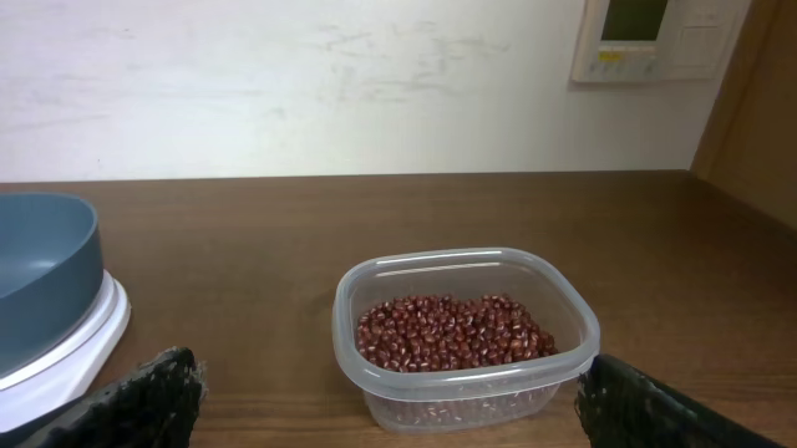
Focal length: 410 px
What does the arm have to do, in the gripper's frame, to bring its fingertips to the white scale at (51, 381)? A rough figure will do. Move the gripper 23 cm to the left, 13 cm down and 12 cm forward.
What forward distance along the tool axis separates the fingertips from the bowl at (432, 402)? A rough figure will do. Approximately 10 cm.
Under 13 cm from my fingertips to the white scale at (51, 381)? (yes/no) No
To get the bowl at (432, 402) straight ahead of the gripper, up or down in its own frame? In the end effector's frame, the vertical direction toward the bowl at (432, 402) is down.
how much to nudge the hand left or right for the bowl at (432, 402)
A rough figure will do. 2 cm to the right, approximately.
